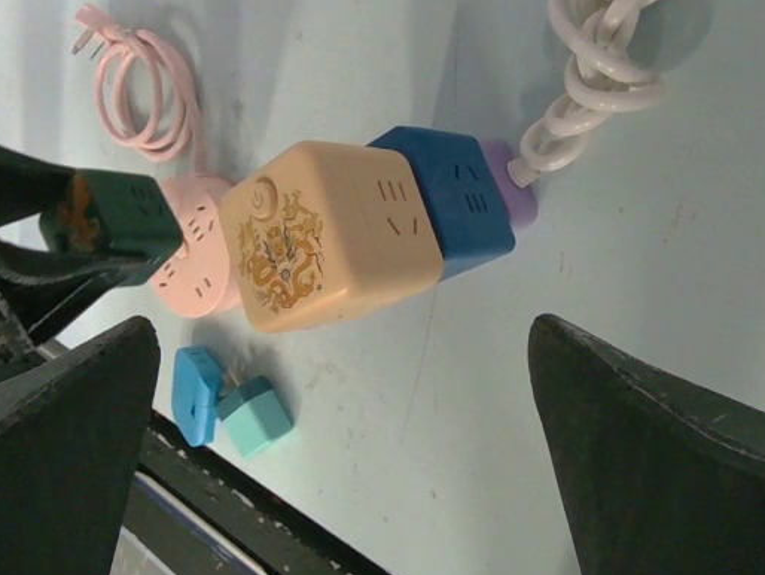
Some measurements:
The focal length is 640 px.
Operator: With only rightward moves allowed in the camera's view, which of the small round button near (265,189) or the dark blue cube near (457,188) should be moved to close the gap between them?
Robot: the small round button
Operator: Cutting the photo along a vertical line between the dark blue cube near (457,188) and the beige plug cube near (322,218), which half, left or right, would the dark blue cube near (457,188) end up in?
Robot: right
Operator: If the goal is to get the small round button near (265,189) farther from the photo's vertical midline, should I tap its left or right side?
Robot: right
